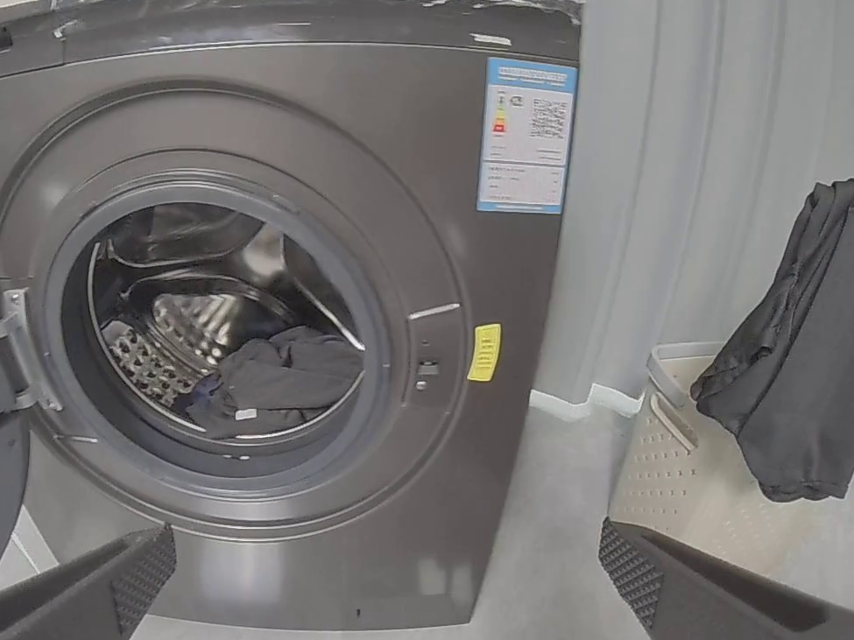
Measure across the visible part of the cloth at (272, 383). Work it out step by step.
Physical size ≈ 11.3 cm
Opposite edges: (247, 342), (298, 424)
Size in pixels = √((298 - 247)² + (424 - 342)²) = 97 px
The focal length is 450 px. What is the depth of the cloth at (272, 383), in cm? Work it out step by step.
Depth = focal length · physical size / size in pixels = 450 · 11.3 / 97 = 52.4 cm
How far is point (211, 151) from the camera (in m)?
0.313
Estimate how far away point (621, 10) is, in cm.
73.3
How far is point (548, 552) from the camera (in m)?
0.693
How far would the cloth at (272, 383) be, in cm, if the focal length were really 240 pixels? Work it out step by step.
Depth = focal length · physical size / size in pixels = 240 · 11.3 / 97 = 28.0 cm
